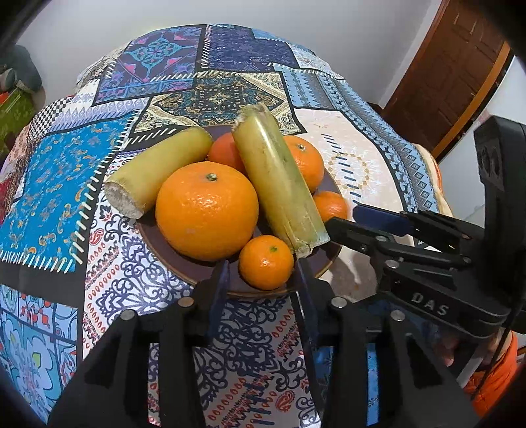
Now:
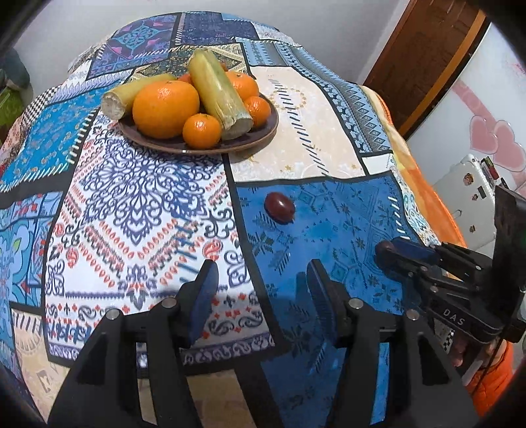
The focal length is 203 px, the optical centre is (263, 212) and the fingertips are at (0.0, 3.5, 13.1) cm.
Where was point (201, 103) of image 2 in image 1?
[260, 209]
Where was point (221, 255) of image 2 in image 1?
[293, 404]
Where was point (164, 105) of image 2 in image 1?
[209, 224]
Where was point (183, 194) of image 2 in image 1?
[247, 346]
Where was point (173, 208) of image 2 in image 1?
[238, 365]
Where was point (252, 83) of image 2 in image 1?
[319, 161]
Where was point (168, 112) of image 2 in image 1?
[216, 232]
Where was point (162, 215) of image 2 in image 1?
[227, 375]
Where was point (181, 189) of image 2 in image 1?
[244, 340]
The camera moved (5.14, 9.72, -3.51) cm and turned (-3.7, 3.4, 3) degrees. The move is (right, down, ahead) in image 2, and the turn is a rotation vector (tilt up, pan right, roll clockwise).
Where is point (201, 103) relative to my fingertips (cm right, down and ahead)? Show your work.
In image 1: (260, 209)
Lens distortion: too large to triangulate
Depth by eye: about 18.1 cm
Right of the camera: about -6.5 cm
Down from the camera: about -11.3 cm
From the fingertips = (right, down, depth) - fingertips = (-6.5, -11.3, 18.1) - (0.0, 3.5, 13.1) = (-6.5, -14.8, 5.0) cm
Would closing now pinch that exact spot? no
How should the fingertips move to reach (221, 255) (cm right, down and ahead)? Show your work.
In image 1: (293, 404)
Lens distortion: too large to triangulate
Depth by eye: about 13.7 cm
Right of the camera: about -3.0 cm
Down from the camera: about 3.0 cm
From the fingertips = (right, down, depth) - fingertips = (-3.0, 3.0, 13.7) - (0.0, 3.5, 13.1) = (-3.0, -0.5, 0.6) cm
Would closing now pinch that exact spot? maybe
